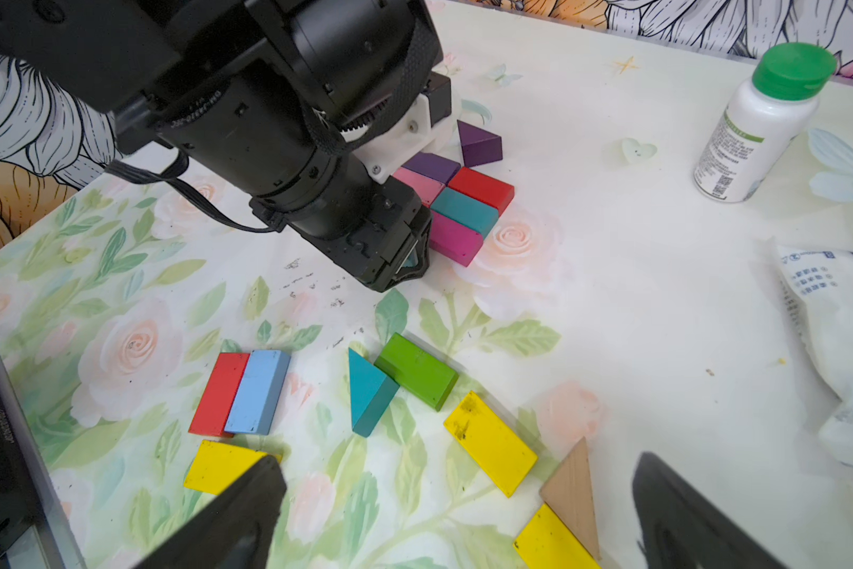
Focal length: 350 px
Where is the white bottle relative to my fingertips, in my own frame?
(A) 215 mm to the right, then 73 mm up, then 203 mm forward
(B) 215 mm to the right, then 73 mm down, then 203 mm forward
(C) 215 mm to the left, then 73 mm up, then 203 mm forward
(D) 215 mm to the left, then 73 mm down, then 203 mm forward
=> (A)
Where is the tan triangle relative to my fingertips, in my own frame?
(A) 62 mm to the left, then 110 mm up, then 66 mm forward
(B) 62 mm to the left, then 110 mm down, then 66 mm forward
(C) 62 mm to the right, then 110 mm up, then 66 mm forward
(D) 62 mm to the right, then 110 mm down, then 66 mm forward
=> (D)
Give me the fingertip distance to the yellow rectangle at x=474, y=425.
(A) 153 mm
(B) 76 mm
(C) 308 mm
=> (A)
The red block at x=228, y=372 closer than 100 mm to the fingertips?
(A) No
(B) Yes
=> (A)
How far do the fingertips need to slide left or right to match up with the light-blue block at x=252, y=409?
(A) 156 mm to the left
(B) 156 mm to the right
=> (A)
Along the approach vector, what's the offset from the TCP to the light-blue block at x=252, y=409?
(A) 237 mm
(B) 132 mm
(C) 425 mm
(D) 73 mm
=> (B)
